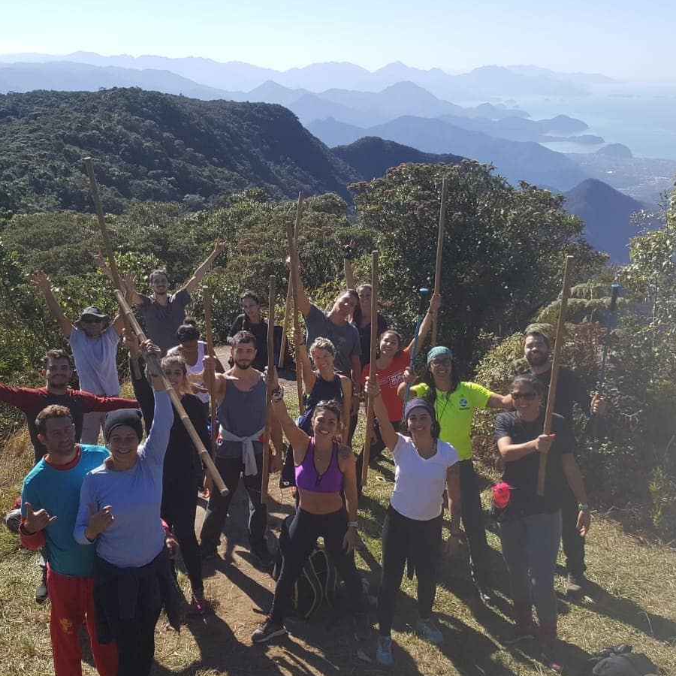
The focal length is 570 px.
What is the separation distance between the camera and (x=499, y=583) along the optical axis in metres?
5.03

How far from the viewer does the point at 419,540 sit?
3988mm

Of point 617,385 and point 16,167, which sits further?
point 16,167

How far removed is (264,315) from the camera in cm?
1282

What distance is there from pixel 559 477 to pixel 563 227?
32.3ft

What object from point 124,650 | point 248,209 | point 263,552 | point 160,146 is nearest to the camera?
point 124,650

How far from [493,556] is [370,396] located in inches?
97.0

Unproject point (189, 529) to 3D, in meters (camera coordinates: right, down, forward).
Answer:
(-1.11, 1.43, 4.25)

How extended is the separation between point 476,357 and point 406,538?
756 cm

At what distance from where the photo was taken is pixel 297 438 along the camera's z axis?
4051 mm

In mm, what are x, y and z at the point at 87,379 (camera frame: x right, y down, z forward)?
(-2346, 391, 5347)

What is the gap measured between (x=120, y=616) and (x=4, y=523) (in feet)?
10.8

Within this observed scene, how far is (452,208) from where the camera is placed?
1195 centimetres

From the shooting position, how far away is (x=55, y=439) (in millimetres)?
3327

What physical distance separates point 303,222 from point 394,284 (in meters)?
8.32

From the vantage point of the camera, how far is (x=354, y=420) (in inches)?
239

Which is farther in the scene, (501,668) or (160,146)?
(160,146)

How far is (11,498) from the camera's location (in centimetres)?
622

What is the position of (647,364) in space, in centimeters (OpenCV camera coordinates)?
(382, 33, 710)

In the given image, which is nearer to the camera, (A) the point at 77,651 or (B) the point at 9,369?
(A) the point at 77,651

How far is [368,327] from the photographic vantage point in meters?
6.42

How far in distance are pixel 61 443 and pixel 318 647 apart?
7.96 feet

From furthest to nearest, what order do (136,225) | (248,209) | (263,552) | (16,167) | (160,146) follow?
(160,146)
(16,167)
(136,225)
(248,209)
(263,552)
